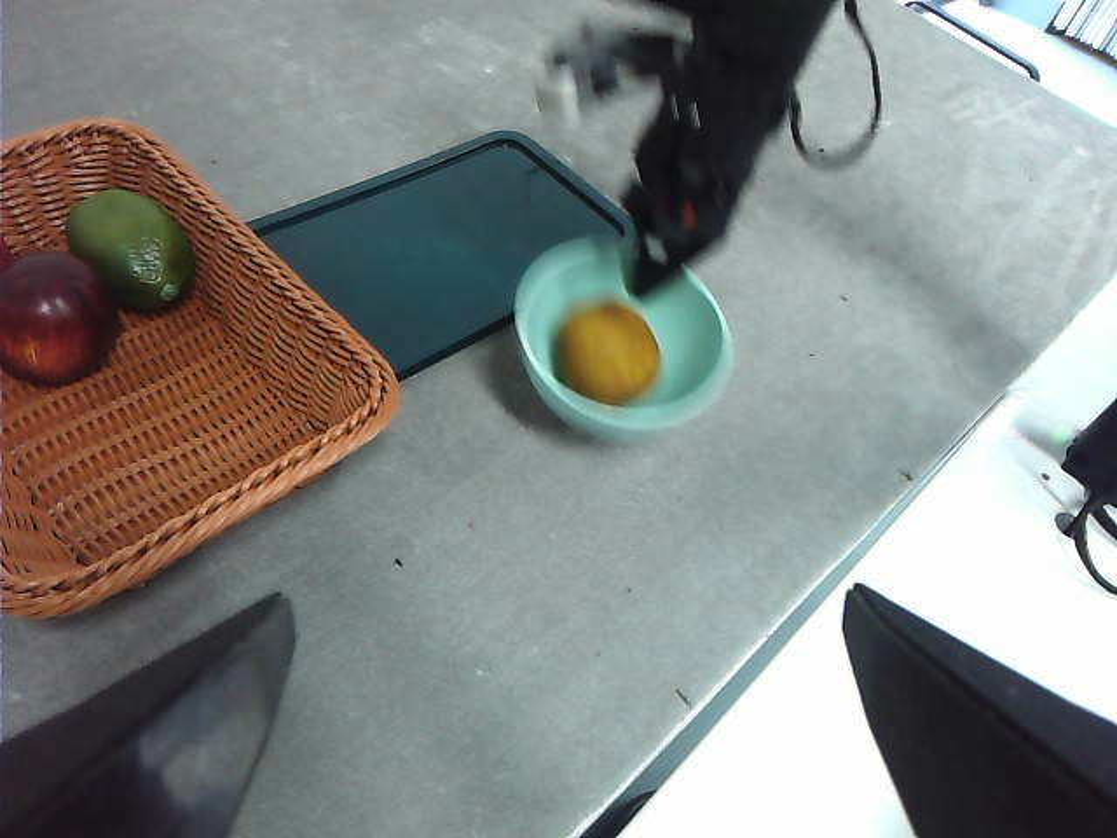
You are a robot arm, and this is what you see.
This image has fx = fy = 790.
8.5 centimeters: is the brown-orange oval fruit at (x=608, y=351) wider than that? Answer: no
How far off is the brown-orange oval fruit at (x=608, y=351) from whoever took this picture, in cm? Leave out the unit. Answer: 45.7
